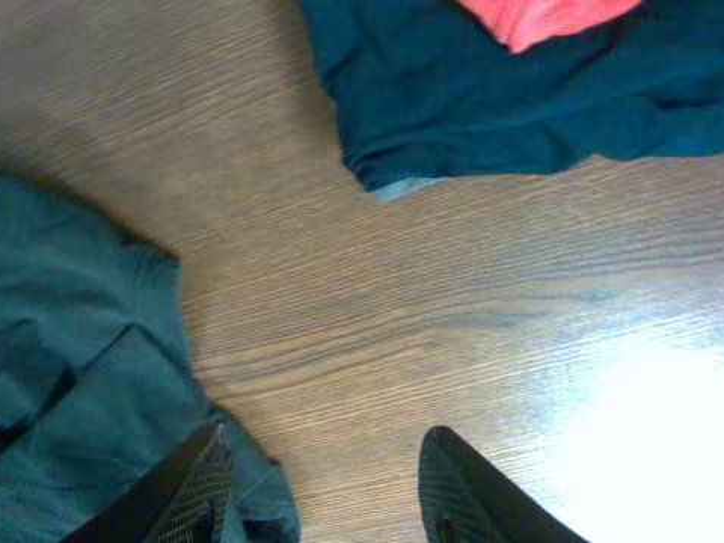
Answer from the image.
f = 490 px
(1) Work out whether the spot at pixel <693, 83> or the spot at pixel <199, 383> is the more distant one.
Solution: The spot at pixel <199, 383>
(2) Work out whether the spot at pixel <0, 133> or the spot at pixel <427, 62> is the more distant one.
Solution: The spot at pixel <0, 133>
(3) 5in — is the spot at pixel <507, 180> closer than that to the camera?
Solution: No
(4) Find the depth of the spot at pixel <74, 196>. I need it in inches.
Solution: 12.1in
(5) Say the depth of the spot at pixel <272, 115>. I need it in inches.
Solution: 11.4in
